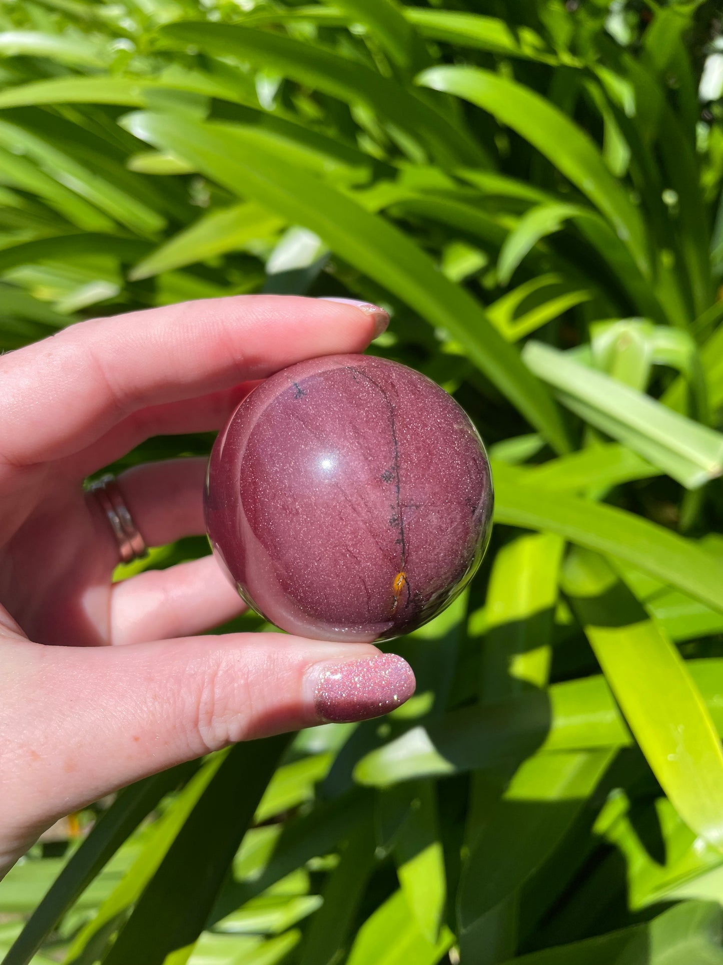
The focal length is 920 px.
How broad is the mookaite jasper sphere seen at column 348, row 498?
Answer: roughly 0.047 m
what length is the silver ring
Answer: roughly 0.021 m
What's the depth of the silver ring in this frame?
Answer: roughly 0.212 m
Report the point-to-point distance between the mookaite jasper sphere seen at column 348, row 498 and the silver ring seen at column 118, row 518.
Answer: roughly 0.084 m
